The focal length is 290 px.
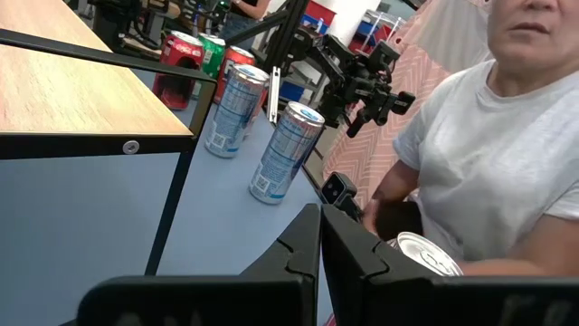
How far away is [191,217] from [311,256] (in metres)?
0.320

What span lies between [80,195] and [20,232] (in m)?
0.064

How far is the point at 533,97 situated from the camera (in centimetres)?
45.4

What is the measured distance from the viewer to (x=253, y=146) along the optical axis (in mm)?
622

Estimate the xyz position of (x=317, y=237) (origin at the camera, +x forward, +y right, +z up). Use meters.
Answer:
(0.077, 0.006, -0.019)

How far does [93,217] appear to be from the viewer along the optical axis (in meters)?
0.289

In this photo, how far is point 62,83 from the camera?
177 mm

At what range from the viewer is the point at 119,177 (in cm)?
35.6

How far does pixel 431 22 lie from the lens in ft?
8.423

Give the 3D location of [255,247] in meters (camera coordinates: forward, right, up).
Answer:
(0.368, -0.046, -0.102)

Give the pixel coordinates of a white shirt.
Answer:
[488, 154]

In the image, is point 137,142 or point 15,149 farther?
point 137,142

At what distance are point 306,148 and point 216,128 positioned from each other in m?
0.154

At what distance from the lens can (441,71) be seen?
2392 millimetres

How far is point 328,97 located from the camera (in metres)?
0.912

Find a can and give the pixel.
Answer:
(425, 254)

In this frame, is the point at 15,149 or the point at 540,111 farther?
the point at 540,111

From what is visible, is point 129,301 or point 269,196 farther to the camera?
point 269,196

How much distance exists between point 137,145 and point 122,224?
175 millimetres
